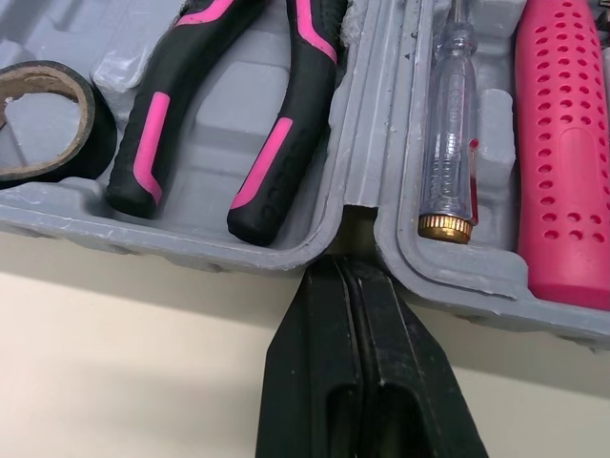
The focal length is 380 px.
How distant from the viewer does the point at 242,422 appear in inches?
3.45

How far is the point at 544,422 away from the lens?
0.087 m

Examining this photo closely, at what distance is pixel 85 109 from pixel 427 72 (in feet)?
0.302

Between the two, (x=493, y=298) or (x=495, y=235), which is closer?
(x=493, y=298)

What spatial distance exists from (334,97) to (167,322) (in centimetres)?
7.3

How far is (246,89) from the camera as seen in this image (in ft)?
0.363

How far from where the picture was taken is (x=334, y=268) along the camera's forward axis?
8.5cm

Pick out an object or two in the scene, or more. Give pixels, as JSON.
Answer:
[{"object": "clear-handled screwdriver", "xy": [448, 124]}]

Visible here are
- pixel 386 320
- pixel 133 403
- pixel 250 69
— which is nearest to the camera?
pixel 386 320

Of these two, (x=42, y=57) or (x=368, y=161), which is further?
(x=42, y=57)

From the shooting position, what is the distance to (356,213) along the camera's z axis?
0.283ft

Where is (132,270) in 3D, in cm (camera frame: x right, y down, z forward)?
(-4.7, 1.0, 10.0)

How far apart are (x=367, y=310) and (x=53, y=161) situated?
86 millimetres

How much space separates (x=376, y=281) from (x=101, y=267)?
0.241 feet

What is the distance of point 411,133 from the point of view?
0.290ft

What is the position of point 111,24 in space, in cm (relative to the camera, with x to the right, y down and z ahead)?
(-6.6, -7.0, 12.3)

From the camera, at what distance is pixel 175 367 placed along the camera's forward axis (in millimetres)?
92

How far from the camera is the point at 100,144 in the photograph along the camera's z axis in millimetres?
100
